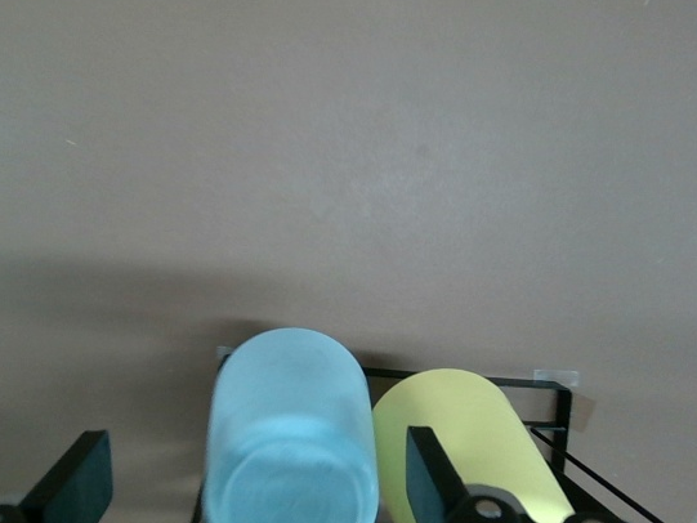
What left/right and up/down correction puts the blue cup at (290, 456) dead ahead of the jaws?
0.010 m to the right, 0.006 m down
